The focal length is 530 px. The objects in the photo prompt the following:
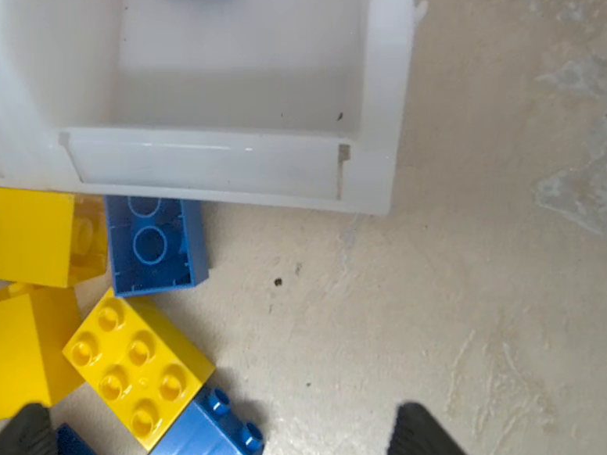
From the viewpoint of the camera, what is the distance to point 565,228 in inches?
7.92

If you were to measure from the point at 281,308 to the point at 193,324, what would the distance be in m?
0.036

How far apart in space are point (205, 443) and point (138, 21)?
6.13 inches

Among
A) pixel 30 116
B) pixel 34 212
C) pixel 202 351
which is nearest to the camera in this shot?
pixel 30 116

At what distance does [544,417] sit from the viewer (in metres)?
0.206

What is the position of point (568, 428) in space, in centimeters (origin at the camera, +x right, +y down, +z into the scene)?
(8.6, 6.1, 20.6)

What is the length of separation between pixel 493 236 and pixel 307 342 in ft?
0.252

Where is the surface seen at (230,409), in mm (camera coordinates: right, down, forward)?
(-30, 63, 209)

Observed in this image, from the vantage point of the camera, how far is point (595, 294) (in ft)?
0.663

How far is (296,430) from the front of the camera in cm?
21.4

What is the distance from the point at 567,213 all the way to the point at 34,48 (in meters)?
0.187

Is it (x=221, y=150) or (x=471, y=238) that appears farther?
(x=471, y=238)

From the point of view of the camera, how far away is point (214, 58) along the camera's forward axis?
8.02 inches

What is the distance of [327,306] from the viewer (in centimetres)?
21.0

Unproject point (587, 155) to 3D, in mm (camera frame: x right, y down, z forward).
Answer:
(96, -25, 199)

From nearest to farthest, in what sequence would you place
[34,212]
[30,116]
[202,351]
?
[30,116] < [34,212] < [202,351]

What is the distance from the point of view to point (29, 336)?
191 mm

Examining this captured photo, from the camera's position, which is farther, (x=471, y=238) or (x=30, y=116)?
(x=471, y=238)

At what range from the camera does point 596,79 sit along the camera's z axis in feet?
0.644

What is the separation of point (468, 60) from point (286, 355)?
4.86 inches

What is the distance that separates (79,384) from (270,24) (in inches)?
6.05

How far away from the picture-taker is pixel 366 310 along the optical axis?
20.9cm

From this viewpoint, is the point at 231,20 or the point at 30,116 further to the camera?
the point at 231,20
